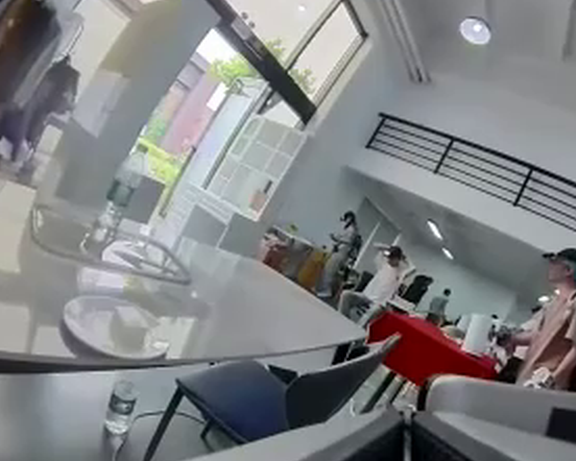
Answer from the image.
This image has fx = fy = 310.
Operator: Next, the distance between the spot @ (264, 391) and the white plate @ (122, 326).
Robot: Best guess: 2.4 ft.
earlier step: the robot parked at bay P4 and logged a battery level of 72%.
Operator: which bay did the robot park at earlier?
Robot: it parked at bay P4.
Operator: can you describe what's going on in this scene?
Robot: it's a tilted view of a bright indoor space with a glossy table, plates and a chair up close. several people are standing or sitting around further back, near a red-covered table. there's a balcony with a black railing above them and big windows letting in daylight.
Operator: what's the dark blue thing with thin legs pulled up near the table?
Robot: a chair
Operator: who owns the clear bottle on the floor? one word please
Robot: unknown
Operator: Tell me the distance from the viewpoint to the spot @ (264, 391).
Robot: Approximately 3.4 ft.
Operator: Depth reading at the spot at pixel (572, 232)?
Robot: That's 10.8 ft.
